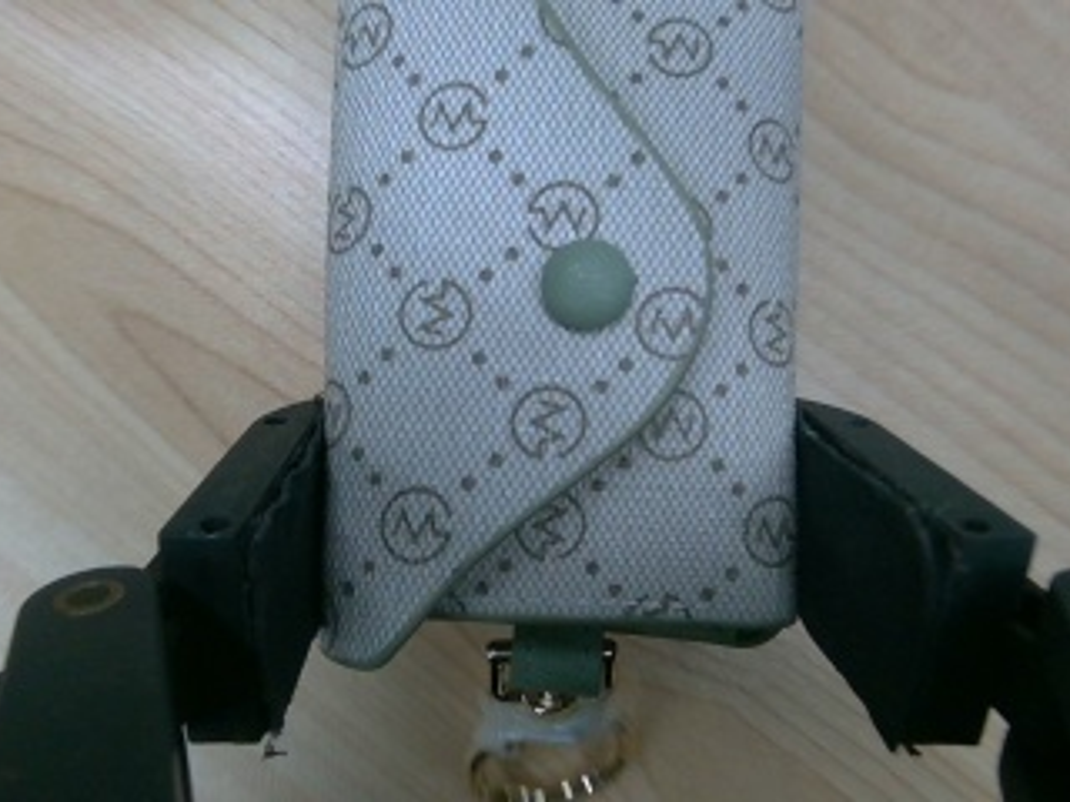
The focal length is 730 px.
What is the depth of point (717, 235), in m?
0.084
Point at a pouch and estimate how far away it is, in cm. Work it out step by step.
Pixel: (563, 315)
Edge pixels: (329, 331), (790, 336)
Size in the image = sqrt((790 - 329)**2 + (336 - 331)**2) = 461 px
Physical size ~ 5.5 cm
Distance = focal length * physical size / size in the image = 730 * 5.5 / 461 = 8.7 cm
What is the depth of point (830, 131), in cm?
13.5
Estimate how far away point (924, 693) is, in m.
0.069
